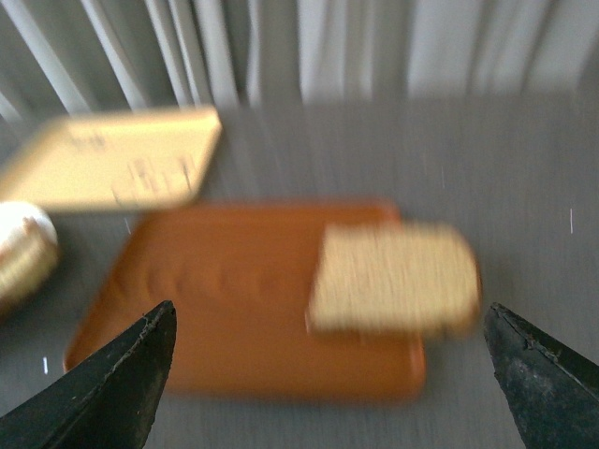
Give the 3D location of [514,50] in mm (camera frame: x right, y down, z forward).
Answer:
(324, -269, 557)

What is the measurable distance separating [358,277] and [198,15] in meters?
0.486

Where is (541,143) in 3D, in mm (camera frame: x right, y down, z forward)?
(330, -117, 505)

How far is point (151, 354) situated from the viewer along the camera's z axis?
0.083 m

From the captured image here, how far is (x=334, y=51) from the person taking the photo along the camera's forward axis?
58.7cm

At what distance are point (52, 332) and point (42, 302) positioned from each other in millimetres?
44

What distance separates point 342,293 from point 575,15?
0.543m

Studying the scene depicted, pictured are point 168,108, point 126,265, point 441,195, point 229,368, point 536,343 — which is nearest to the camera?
point 536,343

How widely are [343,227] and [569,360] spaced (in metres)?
0.341

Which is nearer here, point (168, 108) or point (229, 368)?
point (229, 368)

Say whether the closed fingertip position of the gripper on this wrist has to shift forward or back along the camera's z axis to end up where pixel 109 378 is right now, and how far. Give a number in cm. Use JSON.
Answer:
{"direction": "back", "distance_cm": 3.1}

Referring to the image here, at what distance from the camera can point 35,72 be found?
666 millimetres

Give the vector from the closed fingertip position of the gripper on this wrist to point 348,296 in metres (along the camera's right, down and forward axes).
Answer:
(0.035, 0.036, 0.225)

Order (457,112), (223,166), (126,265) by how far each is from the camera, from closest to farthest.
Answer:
(126,265), (223,166), (457,112)

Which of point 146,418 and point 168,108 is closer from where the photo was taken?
point 146,418

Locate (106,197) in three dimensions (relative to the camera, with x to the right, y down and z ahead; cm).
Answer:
(-25.4, -4.1, 48.8)

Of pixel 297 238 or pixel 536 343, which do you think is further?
pixel 297 238

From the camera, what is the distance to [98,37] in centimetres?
59.8

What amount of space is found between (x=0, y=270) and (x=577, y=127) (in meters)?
0.712

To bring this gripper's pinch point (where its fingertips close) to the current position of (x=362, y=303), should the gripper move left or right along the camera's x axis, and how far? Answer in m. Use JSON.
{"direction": "right", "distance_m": 0.046}

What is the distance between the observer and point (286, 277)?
37.2 cm

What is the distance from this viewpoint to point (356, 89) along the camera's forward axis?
63.5 cm

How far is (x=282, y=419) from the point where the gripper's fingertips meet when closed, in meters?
0.221

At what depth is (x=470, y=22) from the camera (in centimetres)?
53.0

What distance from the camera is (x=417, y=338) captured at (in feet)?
1.013

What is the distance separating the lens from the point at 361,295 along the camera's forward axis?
0.324 m

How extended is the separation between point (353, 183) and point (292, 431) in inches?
11.61
